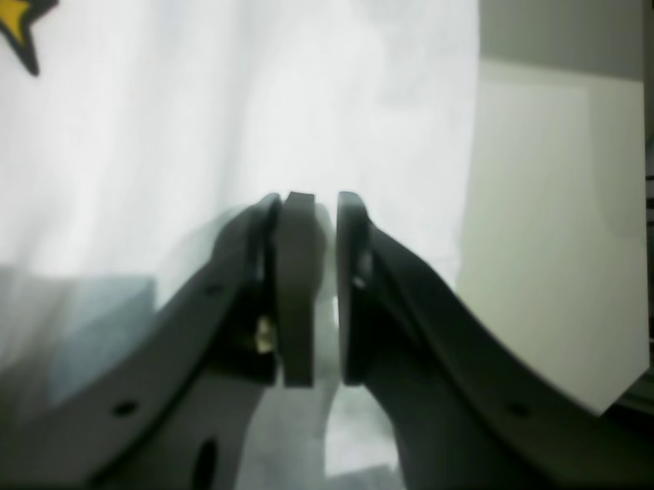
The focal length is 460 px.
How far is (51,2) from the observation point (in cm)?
10.7

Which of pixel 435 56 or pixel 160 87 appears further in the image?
pixel 435 56

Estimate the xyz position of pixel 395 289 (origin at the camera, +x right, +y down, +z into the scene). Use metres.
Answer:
(0.013, 0.008, 0.085)

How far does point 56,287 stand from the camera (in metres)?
0.111

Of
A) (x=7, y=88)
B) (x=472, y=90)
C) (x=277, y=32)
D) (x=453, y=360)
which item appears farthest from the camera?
(x=472, y=90)

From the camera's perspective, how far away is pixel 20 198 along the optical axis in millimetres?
106

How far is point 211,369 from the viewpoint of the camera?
0.236 ft

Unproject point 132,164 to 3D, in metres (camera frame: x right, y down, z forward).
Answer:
(-0.050, -0.021, 0.119)

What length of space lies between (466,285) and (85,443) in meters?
0.176

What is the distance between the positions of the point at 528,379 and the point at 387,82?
13.0 cm

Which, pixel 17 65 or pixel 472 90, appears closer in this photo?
pixel 17 65

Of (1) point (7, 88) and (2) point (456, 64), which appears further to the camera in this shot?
(2) point (456, 64)

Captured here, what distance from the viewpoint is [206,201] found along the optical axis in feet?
0.429

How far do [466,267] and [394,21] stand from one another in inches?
4.20

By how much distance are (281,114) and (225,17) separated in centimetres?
3.1

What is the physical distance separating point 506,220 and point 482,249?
0.024 m

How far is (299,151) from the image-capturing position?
14.8cm

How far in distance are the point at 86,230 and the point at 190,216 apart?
26mm

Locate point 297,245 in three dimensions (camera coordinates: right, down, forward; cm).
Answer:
(-0.6, 0.0, 10.1)

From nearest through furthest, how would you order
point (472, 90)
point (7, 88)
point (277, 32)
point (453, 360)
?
1. point (453, 360)
2. point (7, 88)
3. point (277, 32)
4. point (472, 90)

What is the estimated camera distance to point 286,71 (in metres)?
0.144

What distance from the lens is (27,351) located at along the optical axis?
0.356 feet

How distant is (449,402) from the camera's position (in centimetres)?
6.5
